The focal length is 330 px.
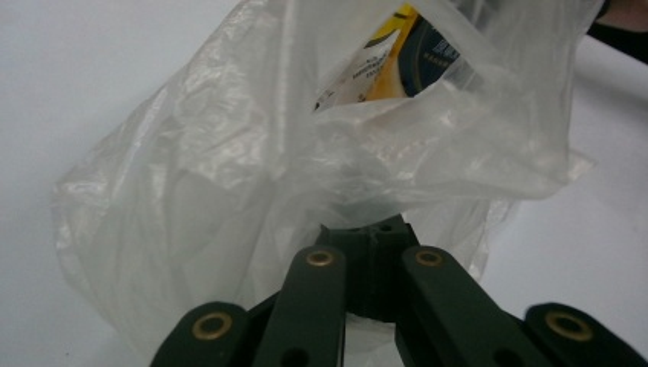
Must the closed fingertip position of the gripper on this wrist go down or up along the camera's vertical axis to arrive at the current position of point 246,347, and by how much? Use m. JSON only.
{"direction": "down", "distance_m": 0.020}

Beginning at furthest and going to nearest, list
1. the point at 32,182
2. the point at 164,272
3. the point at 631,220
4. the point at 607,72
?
the point at 607,72, the point at 631,220, the point at 32,182, the point at 164,272

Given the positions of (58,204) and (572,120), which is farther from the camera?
(572,120)

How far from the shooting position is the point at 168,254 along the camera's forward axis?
11.0cm

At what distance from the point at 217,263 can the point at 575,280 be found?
0.206 meters

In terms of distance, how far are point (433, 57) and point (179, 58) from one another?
0.168 meters

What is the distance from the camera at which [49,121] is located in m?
0.176

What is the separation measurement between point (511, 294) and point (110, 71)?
0.272m

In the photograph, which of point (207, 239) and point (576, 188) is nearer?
point (207, 239)

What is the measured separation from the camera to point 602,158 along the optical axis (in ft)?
0.902

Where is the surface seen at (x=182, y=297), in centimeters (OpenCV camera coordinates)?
(-4.5, 3.6, 10.5)

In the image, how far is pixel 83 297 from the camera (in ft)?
0.403

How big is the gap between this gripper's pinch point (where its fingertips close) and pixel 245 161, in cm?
4.3

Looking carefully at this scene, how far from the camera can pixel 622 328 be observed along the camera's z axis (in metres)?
0.184

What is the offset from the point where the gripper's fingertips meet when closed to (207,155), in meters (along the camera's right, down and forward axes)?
(-0.053, -0.018, 0.009)

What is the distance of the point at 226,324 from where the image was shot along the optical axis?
5.6cm

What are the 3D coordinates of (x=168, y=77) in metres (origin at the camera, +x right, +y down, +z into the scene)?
(-0.102, -0.070, 0.217)

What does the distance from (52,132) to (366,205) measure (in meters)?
0.173

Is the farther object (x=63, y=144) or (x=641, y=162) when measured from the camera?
(x=641, y=162)

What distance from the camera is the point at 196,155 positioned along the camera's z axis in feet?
0.405

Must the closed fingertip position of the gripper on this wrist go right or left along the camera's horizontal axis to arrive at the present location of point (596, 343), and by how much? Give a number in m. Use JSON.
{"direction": "right", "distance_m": 0.033}

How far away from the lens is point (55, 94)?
187 mm

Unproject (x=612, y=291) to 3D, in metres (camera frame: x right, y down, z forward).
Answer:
(0.172, 0.064, 0.197)

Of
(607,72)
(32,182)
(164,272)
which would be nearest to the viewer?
(164,272)

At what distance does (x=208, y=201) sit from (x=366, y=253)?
0.204ft

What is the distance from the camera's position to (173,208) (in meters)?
0.115

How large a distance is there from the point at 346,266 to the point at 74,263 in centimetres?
11.2
